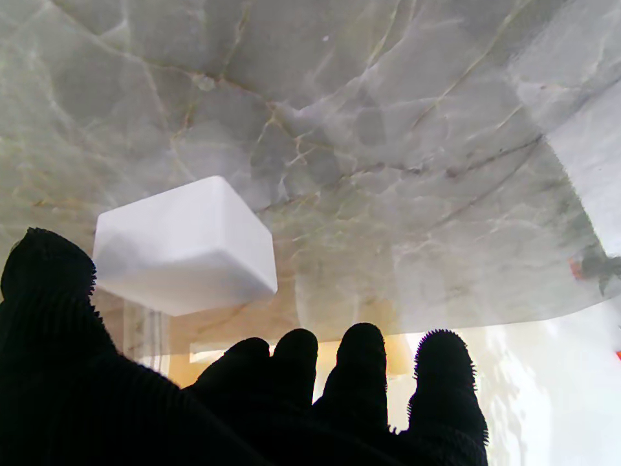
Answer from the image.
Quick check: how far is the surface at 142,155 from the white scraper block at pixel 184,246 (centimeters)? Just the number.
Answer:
3.4
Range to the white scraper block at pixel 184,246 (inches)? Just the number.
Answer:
4.6
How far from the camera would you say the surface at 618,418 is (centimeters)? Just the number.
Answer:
40.5
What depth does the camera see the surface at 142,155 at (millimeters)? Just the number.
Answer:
112
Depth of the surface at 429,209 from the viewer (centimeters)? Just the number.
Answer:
17.8
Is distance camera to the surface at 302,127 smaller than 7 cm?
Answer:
No
